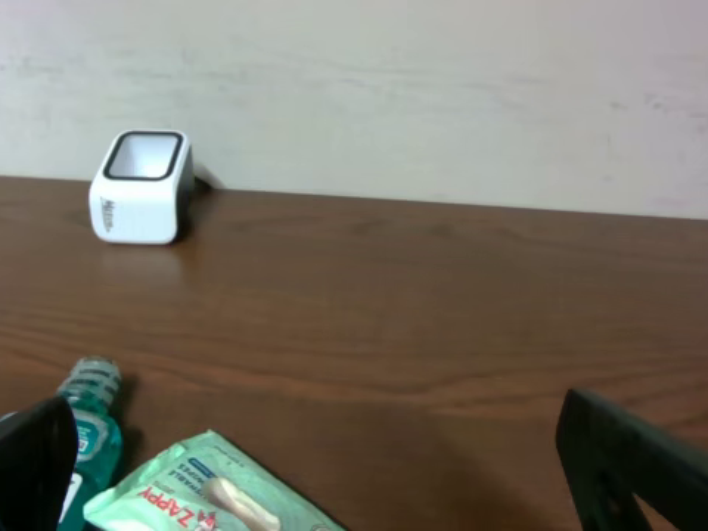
Question: Would a gripper nudging the Listerine bottle at pixel (87, 390) straight to the image's vertical midline push it right or left?
Options: right | left
Answer: right

Question: Which side of the Listerine bottle at pixel (87, 390), left or right, should a spoon go if it must sit between the Listerine bottle at pixel (87, 390) and the packet at pixel (199, 488) in the picture?
Options: left | right
Answer: right

Question: Nudging the packet at pixel (199, 488) sideways with fingers on its right side in the camera's view: away from the gripper or toward the gripper?
Options: toward the gripper | away from the gripper
Answer: away from the gripper

Question: Sliding a ruler held flat across the picture from its top edge downward, which of the packet at pixel (199, 488) or the Listerine bottle at pixel (87, 390) does the ruler reach first?
Options: the Listerine bottle | the packet
Answer: the Listerine bottle

